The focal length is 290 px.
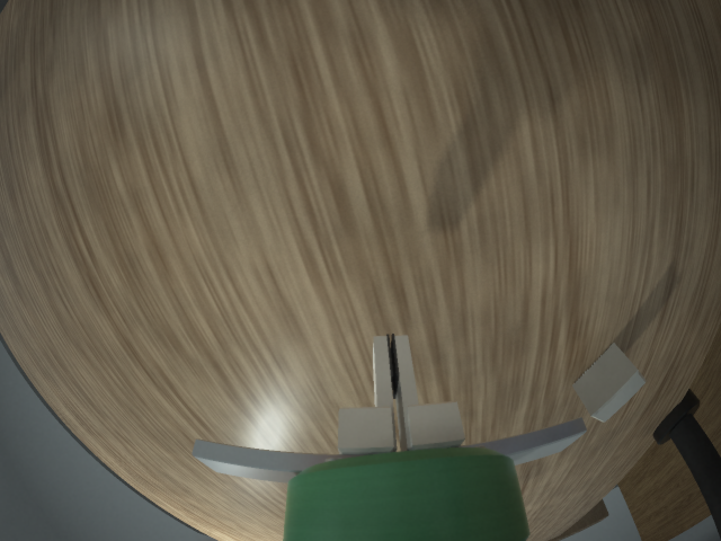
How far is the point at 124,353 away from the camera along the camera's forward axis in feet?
0.508

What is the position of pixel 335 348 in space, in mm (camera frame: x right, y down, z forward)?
(-13, 39, 140)

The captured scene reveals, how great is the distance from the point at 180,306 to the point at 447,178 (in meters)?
0.143

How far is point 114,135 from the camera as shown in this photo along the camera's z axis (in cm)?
9.5

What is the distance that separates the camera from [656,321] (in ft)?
0.433

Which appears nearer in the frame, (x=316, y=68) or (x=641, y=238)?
(x=316, y=68)

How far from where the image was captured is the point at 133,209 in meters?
0.111

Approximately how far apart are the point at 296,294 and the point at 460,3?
141mm

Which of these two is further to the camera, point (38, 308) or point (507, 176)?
point (38, 308)

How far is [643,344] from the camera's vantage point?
0.460 feet

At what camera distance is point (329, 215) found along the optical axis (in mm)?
112

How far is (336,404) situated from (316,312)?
0.214 ft

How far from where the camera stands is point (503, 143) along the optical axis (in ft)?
0.318

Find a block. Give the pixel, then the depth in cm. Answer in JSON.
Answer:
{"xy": [608, 383], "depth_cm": 12.6}

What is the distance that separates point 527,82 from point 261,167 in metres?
0.112

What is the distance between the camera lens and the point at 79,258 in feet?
0.408

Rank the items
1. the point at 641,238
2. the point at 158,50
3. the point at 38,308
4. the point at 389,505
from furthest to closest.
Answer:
the point at 38,308 → the point at 641,238 → the point at 158,50 → the point at 389,505

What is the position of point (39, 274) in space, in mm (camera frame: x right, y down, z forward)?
(-259, 3, 132)
